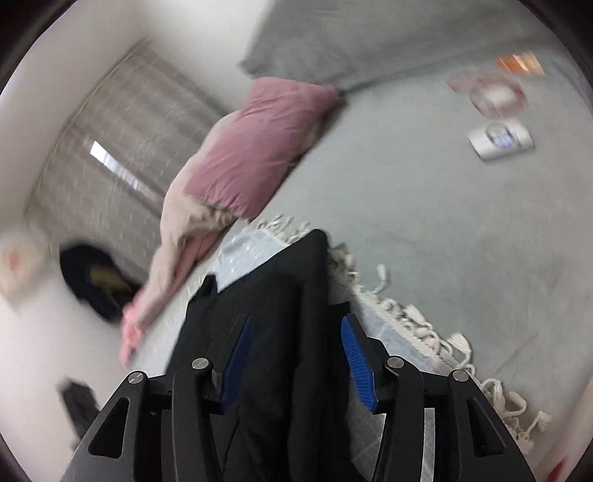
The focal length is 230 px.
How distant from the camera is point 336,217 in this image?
13.84 inches

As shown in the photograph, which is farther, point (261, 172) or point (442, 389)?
point (261, 172)

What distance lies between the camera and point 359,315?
20.9 centimetres

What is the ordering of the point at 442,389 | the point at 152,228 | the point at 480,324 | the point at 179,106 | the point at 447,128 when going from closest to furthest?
1. the point at 442,389
2. the point at 480,324
3. the point at 447,128
4. the point at 179,106
5. the point at 152,228

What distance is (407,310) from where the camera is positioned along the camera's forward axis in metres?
0.177

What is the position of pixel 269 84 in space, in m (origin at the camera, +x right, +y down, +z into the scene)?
(-0.112, -0.678, 0.693)

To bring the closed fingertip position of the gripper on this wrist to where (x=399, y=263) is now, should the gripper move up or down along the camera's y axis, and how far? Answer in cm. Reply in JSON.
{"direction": "up", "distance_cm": 3.2}

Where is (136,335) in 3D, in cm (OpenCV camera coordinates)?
(-88.8, 42.0, 97.5)

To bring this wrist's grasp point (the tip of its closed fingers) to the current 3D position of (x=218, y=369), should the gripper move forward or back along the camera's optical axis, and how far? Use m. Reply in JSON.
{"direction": "back", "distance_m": 0.057}

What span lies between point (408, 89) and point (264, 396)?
0.720m

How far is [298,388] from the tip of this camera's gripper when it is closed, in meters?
0.052

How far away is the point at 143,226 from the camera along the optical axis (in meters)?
2.067

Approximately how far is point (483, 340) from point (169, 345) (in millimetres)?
751

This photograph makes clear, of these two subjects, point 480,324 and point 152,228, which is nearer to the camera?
point 480,324

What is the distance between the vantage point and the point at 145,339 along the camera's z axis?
914mm

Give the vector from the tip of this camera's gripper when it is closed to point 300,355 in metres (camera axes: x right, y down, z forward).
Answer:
(0.000, 0.034, 0.027)

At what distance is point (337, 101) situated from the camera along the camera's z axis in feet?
2.435

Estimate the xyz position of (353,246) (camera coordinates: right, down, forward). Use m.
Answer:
(0.069, -0.016, 0.283)

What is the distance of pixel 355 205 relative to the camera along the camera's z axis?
1.088 feet

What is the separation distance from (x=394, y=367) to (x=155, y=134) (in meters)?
2.593

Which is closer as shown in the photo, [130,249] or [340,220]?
[340,220]

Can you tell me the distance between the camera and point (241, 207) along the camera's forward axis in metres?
0.672

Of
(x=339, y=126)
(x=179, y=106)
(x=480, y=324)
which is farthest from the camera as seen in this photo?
(x=179, y=106)

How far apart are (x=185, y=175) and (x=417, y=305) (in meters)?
0.940

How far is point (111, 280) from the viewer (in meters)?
1.795

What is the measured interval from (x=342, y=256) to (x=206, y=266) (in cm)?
61.5

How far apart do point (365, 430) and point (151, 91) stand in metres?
2.777
